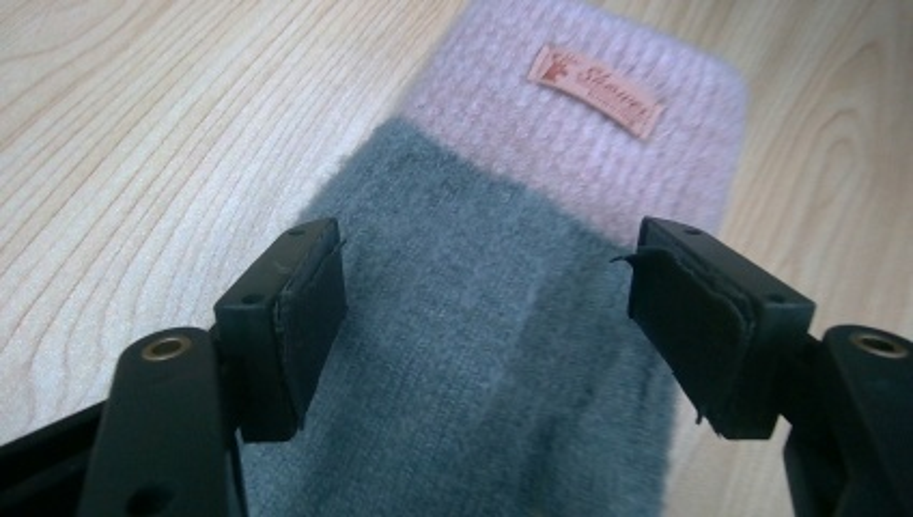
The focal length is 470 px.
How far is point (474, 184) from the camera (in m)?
0.133
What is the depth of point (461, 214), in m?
0.128
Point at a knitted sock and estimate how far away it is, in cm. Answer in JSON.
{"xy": [489, 412], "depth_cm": 10.6}
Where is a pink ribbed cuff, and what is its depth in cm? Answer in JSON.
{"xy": [530, 134], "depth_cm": 14.4}
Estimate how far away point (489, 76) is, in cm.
15.2
